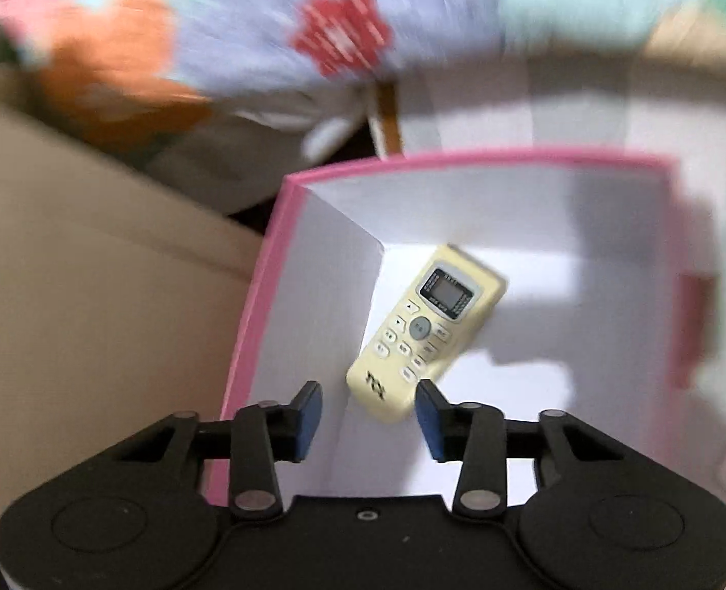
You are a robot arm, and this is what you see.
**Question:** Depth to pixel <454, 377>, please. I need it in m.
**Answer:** about 0.21 metres

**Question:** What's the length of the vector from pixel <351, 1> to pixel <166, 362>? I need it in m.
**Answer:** about 0.23 metres

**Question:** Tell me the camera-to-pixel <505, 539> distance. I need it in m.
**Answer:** about 0.05 metres

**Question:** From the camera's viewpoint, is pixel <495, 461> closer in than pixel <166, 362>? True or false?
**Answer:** true

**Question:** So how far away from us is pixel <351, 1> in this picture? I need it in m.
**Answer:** about 0.14 metres

